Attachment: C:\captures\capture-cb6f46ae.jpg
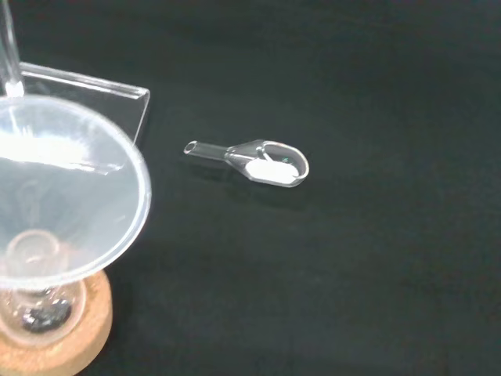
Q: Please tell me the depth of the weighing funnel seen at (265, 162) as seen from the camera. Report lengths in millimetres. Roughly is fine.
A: 414 millimetres
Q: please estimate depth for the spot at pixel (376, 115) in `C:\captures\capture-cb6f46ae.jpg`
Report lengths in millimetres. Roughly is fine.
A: 494 millimetres
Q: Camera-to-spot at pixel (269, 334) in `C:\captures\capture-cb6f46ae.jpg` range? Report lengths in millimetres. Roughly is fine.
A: 337 millimetres
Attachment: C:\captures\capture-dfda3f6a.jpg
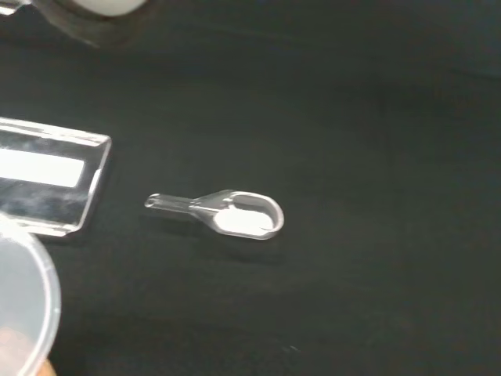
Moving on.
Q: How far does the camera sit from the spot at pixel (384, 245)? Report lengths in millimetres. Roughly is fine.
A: 400 millimetres
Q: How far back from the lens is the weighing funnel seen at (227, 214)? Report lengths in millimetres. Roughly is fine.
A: 379 millimetres
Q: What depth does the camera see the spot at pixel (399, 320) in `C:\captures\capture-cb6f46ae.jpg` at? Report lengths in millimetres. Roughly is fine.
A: 365 millimetres
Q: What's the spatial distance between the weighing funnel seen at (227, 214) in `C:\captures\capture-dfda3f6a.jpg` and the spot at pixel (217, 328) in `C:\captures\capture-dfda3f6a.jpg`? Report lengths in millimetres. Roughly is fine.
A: 90 millimetres
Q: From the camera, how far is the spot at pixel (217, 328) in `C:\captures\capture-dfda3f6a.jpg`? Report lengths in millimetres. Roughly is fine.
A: 333 millimetres
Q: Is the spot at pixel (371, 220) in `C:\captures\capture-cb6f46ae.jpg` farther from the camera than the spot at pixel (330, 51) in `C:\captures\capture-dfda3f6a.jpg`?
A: No
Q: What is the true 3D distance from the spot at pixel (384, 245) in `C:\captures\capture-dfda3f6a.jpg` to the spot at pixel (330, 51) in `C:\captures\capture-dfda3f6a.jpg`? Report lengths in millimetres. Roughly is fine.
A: 252 millimetres
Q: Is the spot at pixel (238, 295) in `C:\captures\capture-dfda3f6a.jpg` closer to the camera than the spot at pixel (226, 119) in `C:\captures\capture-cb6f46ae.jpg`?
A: Yes
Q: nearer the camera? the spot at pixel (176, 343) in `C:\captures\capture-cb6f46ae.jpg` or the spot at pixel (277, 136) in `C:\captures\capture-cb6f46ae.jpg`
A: The spot at pixel (176, 343) in `C:\captures\capture-cb6f46ae.jpg`
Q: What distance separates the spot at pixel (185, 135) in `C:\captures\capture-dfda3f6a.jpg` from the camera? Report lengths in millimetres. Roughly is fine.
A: 433 millimetres
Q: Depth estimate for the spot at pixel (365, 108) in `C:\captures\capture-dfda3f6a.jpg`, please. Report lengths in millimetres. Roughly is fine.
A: 499 millimetres
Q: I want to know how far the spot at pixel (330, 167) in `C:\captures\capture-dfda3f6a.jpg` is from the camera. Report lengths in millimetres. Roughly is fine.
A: 442 millimetres
